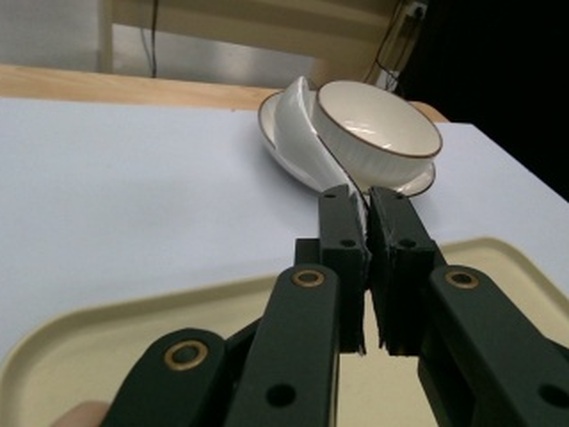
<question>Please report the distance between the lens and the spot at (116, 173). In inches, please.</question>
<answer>About 11.7 in.</answer>
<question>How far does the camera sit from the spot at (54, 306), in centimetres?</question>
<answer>About 21.1 cm.</answer>
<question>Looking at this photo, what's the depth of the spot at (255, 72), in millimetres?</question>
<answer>About 2194 mm.</answer>
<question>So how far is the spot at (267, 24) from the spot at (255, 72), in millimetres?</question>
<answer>About 680 mm.</answer>
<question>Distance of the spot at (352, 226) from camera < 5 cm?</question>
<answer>No.</answer>
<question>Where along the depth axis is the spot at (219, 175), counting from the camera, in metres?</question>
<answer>About 0.329 m.</answer>
